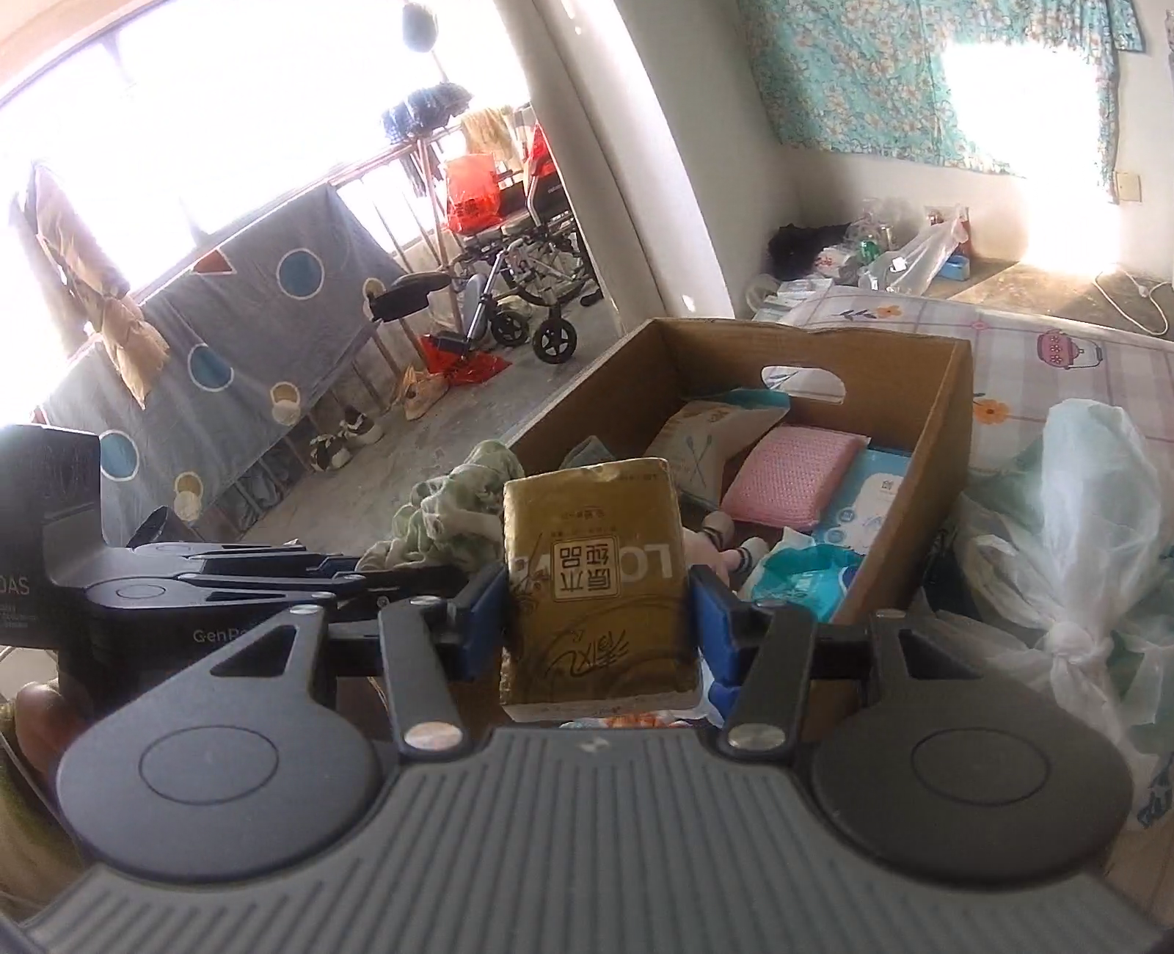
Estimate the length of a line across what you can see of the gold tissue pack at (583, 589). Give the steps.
Real size ~ 3.9 cm
Edges: (511, 596), (686, 581)
Apparent size = sqrt((686 - 511)**2 + (596 - 581)**2) = 176 px
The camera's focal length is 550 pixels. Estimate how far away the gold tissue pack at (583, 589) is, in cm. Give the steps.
Distance = focal length * real size / apparent size = 550 * 3.9 / 176 = 12.2 cm
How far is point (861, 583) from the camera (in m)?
0.214
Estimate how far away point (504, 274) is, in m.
2.247
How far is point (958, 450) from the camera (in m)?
0.307
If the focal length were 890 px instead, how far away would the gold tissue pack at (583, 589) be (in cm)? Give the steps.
Distance = focal length * real size / apparent size = 890 * 3.9 / 176 = 19.7 cm
